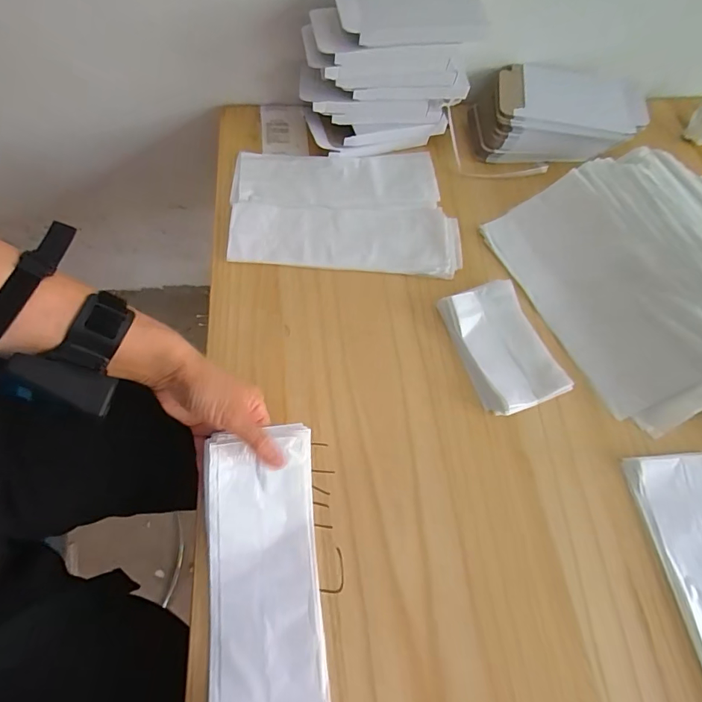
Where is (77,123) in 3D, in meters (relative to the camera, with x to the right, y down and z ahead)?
(-0.383, -0.320, 0.545)

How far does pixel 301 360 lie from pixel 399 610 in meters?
0.224

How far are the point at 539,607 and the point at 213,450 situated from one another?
0.946ft

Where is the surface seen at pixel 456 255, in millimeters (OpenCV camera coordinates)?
(118, -112, 496)

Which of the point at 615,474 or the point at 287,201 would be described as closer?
the point at 615,474

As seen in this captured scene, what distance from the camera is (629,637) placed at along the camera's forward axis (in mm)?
389

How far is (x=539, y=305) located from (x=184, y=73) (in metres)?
0.527

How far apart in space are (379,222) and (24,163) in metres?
0.532

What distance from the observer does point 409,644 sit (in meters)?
0.374

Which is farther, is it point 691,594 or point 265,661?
point 691,594

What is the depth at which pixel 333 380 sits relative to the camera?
1.457ft

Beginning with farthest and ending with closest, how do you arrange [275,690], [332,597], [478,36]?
[478,36], [332,597], [275,690]

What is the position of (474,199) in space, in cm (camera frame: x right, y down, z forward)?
(15.9, -20.2, 56.3)

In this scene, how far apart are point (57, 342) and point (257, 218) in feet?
0.871

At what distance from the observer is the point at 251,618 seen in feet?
1.180

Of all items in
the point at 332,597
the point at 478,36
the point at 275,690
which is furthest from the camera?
the point at 478,36

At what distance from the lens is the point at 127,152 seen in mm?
600

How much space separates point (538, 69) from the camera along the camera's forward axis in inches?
22.40

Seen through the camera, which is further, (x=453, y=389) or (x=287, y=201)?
(x=287, y=201)

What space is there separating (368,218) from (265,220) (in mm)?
121

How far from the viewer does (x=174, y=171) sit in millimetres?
636

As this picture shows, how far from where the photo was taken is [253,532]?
377mm

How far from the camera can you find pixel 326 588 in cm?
37.8
